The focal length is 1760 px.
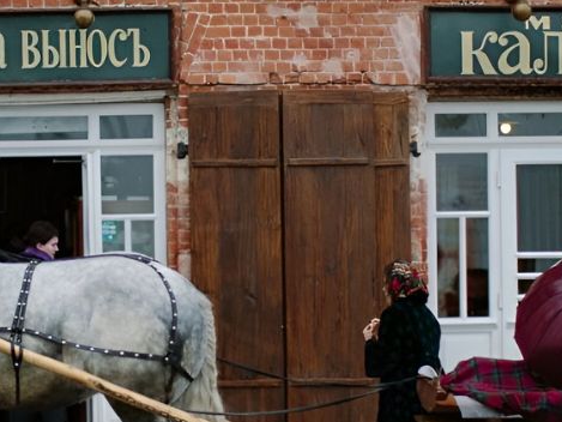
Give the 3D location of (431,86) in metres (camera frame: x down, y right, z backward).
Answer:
(-0.95, 1.16, -13.50)

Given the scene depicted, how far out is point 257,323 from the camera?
13.2 meters

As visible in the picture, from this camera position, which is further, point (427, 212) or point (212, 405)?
point (427, 212)

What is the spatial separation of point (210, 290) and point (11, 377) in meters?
3.78

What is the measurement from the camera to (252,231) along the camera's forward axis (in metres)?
13.2

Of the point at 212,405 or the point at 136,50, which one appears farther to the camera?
the point at 136,50

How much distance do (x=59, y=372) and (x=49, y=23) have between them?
15.5 feet

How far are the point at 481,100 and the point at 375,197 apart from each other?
1199 millimetres

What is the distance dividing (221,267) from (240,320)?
0.42 metres

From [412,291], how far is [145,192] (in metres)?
3.79

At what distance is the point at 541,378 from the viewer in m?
8.91

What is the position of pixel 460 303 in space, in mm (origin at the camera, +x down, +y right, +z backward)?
(726, 1408, -13904)

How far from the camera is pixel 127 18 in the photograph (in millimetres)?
13289

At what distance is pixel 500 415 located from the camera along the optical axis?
28.9 feet

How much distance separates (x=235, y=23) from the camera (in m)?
13.4

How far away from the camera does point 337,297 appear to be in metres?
13.3

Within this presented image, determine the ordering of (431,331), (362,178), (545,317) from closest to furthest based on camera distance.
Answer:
(545,317) → (431,331) → (362,178)

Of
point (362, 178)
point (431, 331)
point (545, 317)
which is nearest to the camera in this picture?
point (545, 317)

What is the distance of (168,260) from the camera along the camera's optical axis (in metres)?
13.6

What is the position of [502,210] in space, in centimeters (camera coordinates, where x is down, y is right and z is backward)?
(-1, 174, -1387)

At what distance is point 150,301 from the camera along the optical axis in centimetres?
950

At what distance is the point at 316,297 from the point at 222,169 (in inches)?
47.0

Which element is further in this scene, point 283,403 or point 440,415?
point 283,403
